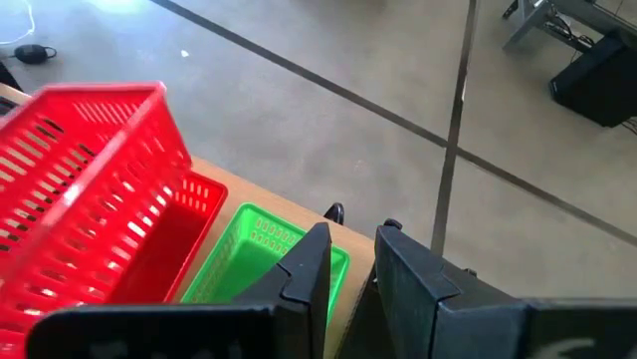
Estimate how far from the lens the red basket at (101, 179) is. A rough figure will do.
Roughly 222 millimetres from the viewpoint.
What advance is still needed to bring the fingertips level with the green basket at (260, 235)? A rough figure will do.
190 millimetres forward.
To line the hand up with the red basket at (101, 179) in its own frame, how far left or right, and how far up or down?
The alignment correction needed for the red basket at (101, 179) in the end effector's frame is 166 millimetres to the left and 22 millimetres down.
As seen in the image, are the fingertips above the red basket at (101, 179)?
No.
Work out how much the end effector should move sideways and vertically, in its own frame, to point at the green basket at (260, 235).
You'd move 76 millimetres to the left and 111 millimetres down.
